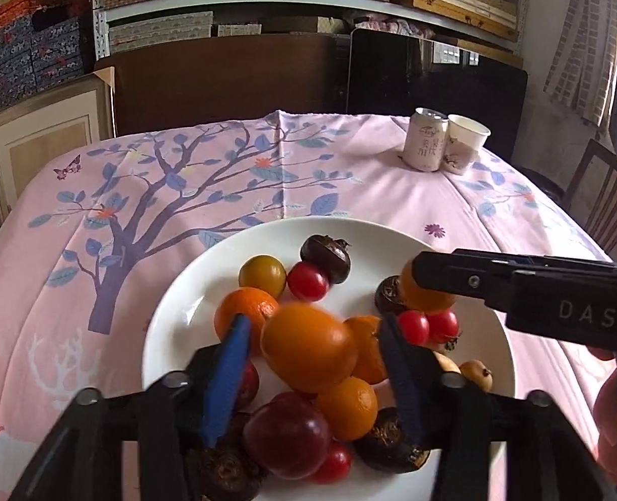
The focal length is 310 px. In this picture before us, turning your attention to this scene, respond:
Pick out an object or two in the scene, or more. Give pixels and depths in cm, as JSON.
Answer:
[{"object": "white plate", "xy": [176, 316], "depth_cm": 20.0}]

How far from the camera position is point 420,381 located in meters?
0.076

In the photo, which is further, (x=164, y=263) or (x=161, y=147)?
(x=161, y=147)

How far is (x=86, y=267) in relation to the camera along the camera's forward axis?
0.257 m

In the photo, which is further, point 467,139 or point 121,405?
point 467,139

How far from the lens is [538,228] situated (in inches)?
13.62

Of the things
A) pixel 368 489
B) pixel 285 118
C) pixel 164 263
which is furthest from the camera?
pixel 285 118

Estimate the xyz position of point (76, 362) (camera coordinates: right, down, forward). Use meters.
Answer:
(-0.185, 0.090, 0.184)

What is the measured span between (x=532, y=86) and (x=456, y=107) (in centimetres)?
55.6

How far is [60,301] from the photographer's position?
0.221 metres

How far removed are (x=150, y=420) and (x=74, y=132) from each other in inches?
47.00

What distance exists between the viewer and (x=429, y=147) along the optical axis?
1.388 ft

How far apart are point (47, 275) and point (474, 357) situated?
1.329 feet

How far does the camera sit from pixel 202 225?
0.317 m

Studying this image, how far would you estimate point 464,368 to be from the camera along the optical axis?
18.0 centimetres

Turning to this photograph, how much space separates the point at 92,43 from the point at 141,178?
960 millimetres

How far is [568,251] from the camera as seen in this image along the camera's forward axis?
1.031 ft

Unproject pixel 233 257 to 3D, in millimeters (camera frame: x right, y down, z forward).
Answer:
(-61, 6, 248)
